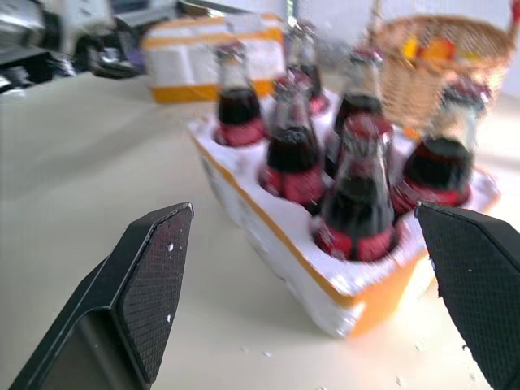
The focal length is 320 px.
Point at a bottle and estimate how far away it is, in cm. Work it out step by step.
Position in the image: (240, 126)
Endpoints: (240, 146), (241, 43)
Size in pixels = sqrt((241 - 240)^2 + (146 - 43)^2) = 103 px
Physical size ≈ 9.2 cm
Depth = focal length * physical size / size in pixels = 320 * 9.2 / 103 = 28.6 cm
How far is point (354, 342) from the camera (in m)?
0.26
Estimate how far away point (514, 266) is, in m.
0.06
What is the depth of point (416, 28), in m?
0.53
